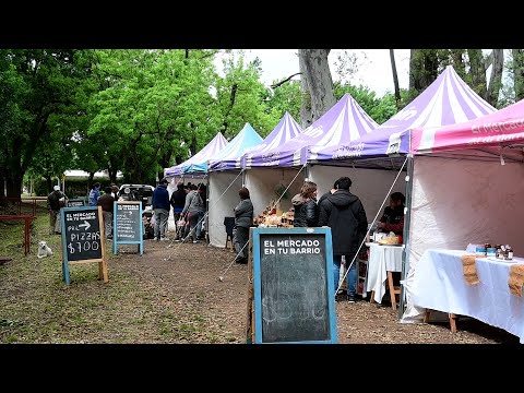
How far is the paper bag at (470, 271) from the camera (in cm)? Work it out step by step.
Edges: (468, 254), (471, 285)
Actual size ≈ 34.2 cm
Size in pixels = √((471 − 468)² + (285 − 254)²) = 31 px
Focal length ≈ 580 px
Distance from the camera = focal length × actual size ÷ size in pixels = 580 × 34.2 ÷ 31 = 639.9 cm
